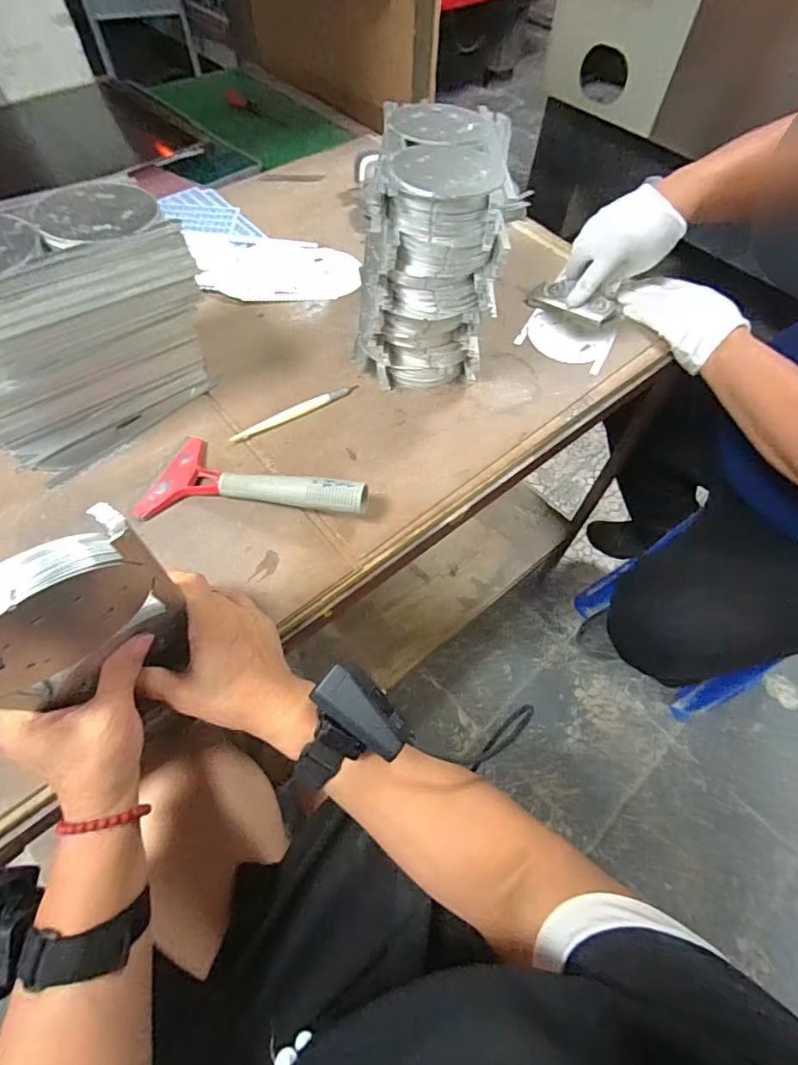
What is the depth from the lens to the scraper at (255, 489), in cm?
46.3
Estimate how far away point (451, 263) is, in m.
0.45
